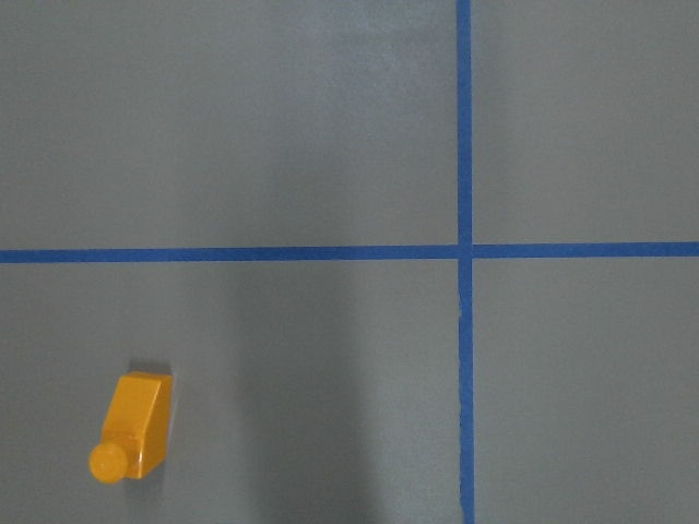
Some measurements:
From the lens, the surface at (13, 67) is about 15.3 inches away.
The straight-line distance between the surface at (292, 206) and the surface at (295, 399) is 5.5 inches.
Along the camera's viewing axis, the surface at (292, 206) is 14.6 inches out.
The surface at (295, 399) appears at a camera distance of 14.5 inches.
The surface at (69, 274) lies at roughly 15.1 inches from the camera.
